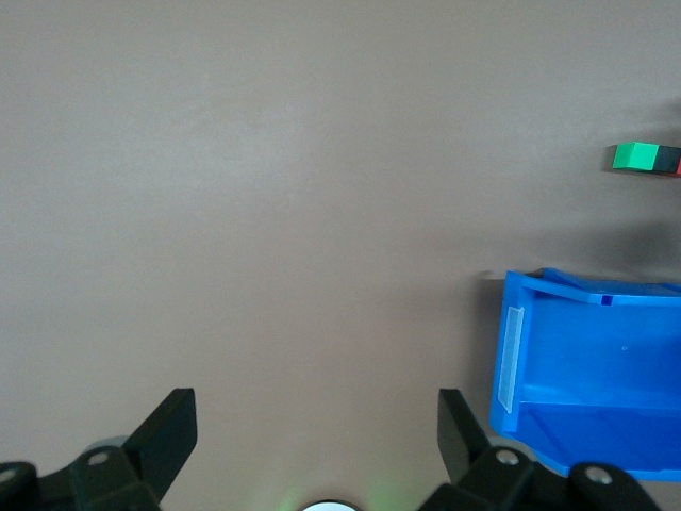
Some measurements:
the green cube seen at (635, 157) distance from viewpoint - 54.2 centimeters
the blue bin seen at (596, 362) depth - 64.3 centimeters
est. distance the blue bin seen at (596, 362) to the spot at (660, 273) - 16.4 centimeters
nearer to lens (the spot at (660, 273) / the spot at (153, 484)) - The spot at (153, 484)
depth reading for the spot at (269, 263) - 63.1 centimeters
